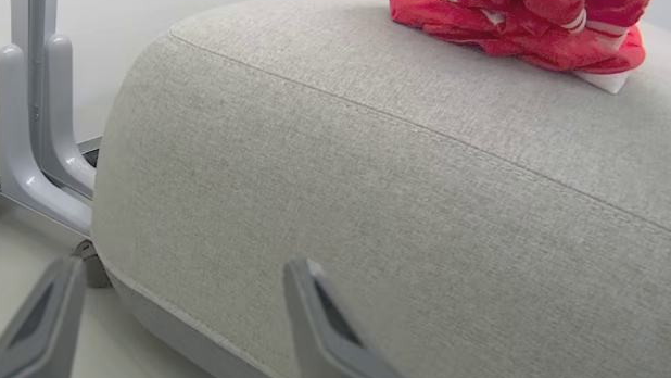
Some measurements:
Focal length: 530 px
[INFO] the seat seen at <482, 243> depth (from camera): 0.32 m
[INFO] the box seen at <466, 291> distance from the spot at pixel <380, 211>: box not visible
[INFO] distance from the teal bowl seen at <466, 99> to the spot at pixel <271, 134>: no teal bowl in this image
[INFO] the spot at pixel <611, 46> depth estimate: 0.41 m
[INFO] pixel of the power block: not in the image
[INFO] camera-to-spot at pixel <460, 179> distance: 0.33 m
[INFO] grey metal post in frame: yes
